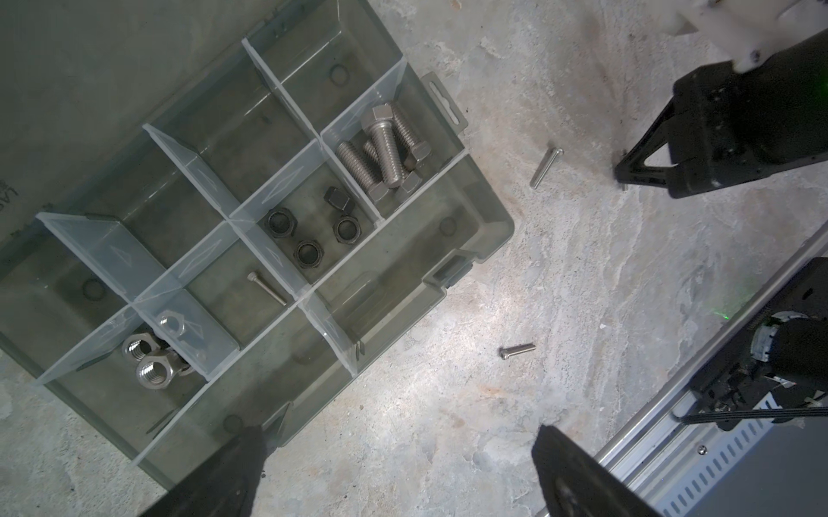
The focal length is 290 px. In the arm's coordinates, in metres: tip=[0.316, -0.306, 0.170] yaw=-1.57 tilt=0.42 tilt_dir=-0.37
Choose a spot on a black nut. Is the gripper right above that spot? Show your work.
Black nut: pixel (280, 221)
Going straight down, the gripper lands at: (368, 321)
Offset right in the image ≈ -0.069 m
Offset up in the image ≈ 0.079 m
Image right, in the arm's axes = (cos(yaw), sin(yaw)) = (cos(-1.57), sin(-1.57)) = (0.001, -1.000)
Image up, in the arm's axes = (-sin(yaw), cos(yaw)) = (1.000, 0.001)
Move = offset right × image right + offset up × image up = -0.069 × (0.001, -1.000) + 0.079 × (1.000, 0.001) = (0.079, 0.069) m
Goal = tip + move = (0.316, -0.306) + (0.079, 0.069) = (0.395, -0.237) m
Distance to move = √(0.079² + 0.069²) = 0.105 m
Lined up (within 0.02 m)? 0.105 ≥ 0.02, so no
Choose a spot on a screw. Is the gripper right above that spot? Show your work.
Screw: pixel (377, 119)
Going straight down, the gripper lands at: (368, 321)
Offset right in the image ≈ 0.006 m
Offset up in the image ≈ 0.143 m
Image right, in the arm's axes = (cos(yaw), sin(yaw)) = (cos(-1.57), sin(-1.57)) = (0.001, -1.000)
Image up, in the arm's axes = (-sin(yaw), cos(yaw)) = (1.000, 0.001)
Move = offset right × image right + offset up × image up = 0.006 × (0.001, -1.000) + 0.143 × (1.000, 0.001) = (0.143, -0.006) m
Goal = tip + move = (0.316, -0.306) + (0.143, -0.006) = (0.459, -0.312) m
Distance to move = √(0.143² + (-0.006)²) = 0.143 m
Lined up (within 0.02 m)? 0.143 ≥ 0.02, so no
